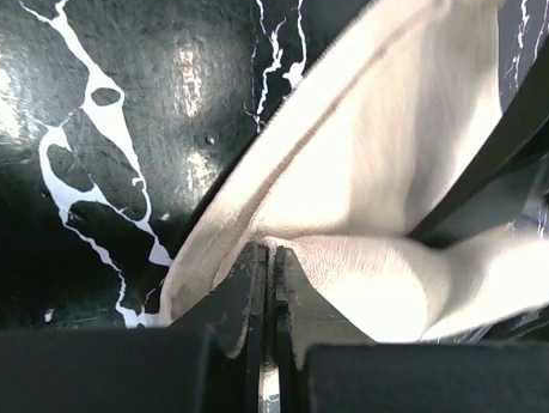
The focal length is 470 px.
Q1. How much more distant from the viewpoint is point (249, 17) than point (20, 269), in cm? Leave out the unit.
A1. 2.6

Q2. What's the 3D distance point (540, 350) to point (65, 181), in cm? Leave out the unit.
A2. 10.7

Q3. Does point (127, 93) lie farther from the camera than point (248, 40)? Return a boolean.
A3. false

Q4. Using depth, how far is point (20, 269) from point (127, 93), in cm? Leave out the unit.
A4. 5.0

